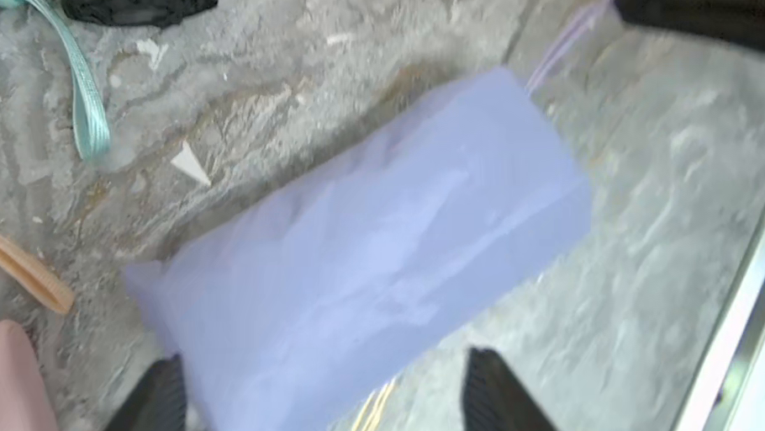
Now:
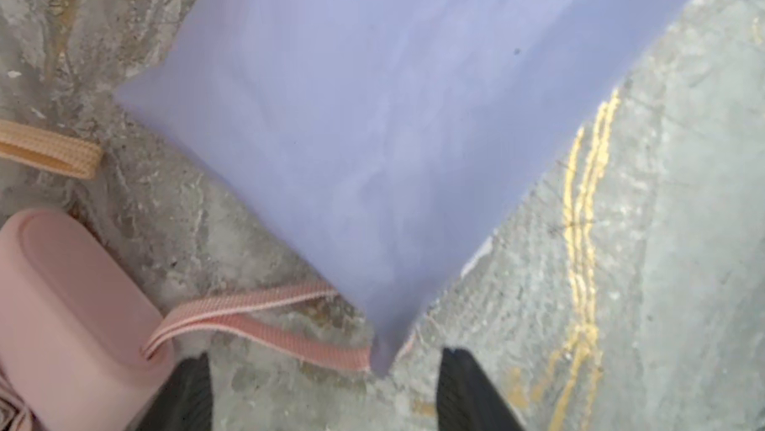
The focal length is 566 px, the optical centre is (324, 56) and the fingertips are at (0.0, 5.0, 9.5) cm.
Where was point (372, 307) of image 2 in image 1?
out of view
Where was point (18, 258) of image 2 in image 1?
[5, 355]
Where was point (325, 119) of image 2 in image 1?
[251, 337]
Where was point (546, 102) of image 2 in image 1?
[359, 373]
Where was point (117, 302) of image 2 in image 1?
[43, 415]
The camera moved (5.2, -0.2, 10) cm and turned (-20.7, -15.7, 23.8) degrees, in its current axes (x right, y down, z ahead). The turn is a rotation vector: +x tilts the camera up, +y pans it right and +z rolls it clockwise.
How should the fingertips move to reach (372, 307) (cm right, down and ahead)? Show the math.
Same point in image 1: out of view, so can't triangulate
Depth by eye ≈ 10.9 cm
Right of the camera ≈ 0.9 cm
Down from the camera ≈ 4.5 cm
From the fingertips = (right, down, depth) - fingertips = (0.9, 4.5, 10.9) - (0.0, 5.0, 9.5) = (0.9, -0.5, 1.4) cm
Between the fingers? maybe
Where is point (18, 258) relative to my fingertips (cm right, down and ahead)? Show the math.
Same point in image 1: (5, 355)
Lens distortion: small
Corrected for the turn = (5, 355) rotated by (20.7, 15.7, -23.8) degrees = (287, 170)
Shift in x = 287 - 18 = 269 px
Pixels from centre = 287 - 324 = -37 px
Depth = (focal length × move right - pixels from centre × move ahead) / shift = (566 × 5.2 - (-37) × 10) / 269 = (2943.2 - (-370)) / 269 = 3313.2 / 269 = 12.3 cm
Right of the camera ≈ -6.6 cm
Down from the camera ≈ 4.1 cm
From the fingertips = (right, down, depth) - fingertips = (-6.6, 4.1, 12.3) - (0.0, 5.0, 9.5) = (-6.6, -0.9, 2.8) cm
Between the fingers? no
